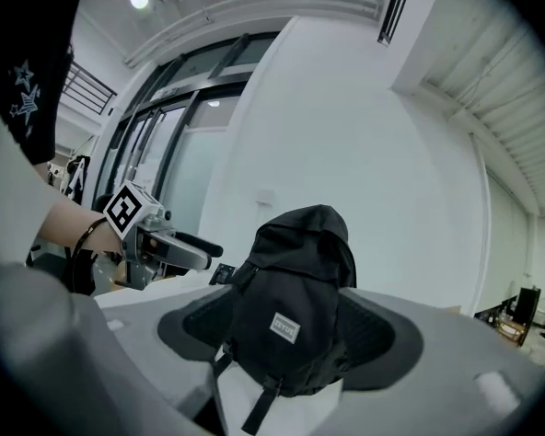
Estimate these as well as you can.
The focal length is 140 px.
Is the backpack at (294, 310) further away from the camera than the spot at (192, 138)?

Nope

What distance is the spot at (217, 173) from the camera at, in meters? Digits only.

0.817

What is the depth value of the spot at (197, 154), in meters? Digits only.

1.285

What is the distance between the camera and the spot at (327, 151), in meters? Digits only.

0.723

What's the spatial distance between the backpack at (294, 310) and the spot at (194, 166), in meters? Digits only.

1.514

